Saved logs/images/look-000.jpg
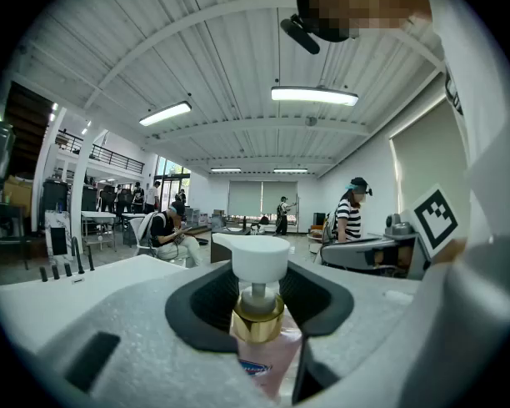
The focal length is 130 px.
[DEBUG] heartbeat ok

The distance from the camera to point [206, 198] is 5.43 m.
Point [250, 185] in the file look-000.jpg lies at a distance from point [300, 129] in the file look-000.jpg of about 3.16 m.
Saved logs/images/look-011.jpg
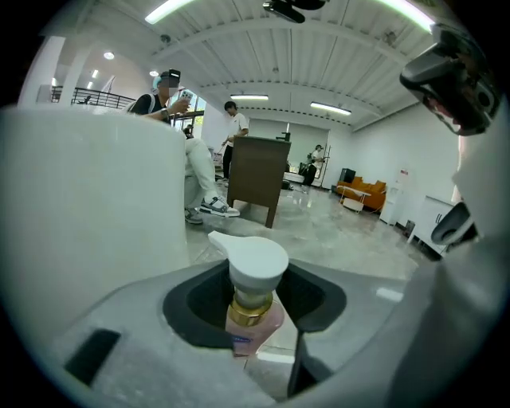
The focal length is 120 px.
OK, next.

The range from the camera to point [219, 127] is 4.71 m.
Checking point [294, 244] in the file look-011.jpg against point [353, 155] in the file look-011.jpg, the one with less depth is point [294, 244] in the file look-011.jpg.
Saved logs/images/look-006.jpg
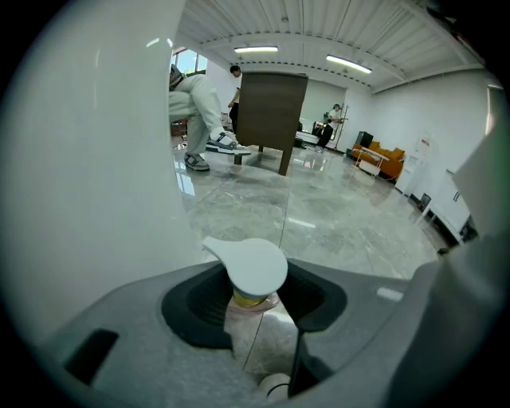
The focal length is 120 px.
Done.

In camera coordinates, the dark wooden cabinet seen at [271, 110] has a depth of 0.74 m.
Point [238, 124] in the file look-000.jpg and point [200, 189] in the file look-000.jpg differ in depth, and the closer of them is point [238, 124] in the file look-000.jpg.
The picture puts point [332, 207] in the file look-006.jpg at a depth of 0.66 m.
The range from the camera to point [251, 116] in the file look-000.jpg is 2.18 m.
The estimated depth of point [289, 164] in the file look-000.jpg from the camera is 4.63 m.
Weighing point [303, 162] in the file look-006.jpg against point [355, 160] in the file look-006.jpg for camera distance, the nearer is point [303, 162] in the file look-006.jpg.
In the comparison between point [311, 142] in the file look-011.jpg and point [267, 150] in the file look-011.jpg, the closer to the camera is point [267, 150] in the file look-011.jpg.
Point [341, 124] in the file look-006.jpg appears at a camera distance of 3.35 m.
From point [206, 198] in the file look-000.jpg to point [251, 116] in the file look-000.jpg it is 4.13 m.
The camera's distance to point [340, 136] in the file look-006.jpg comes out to 3.60 m.
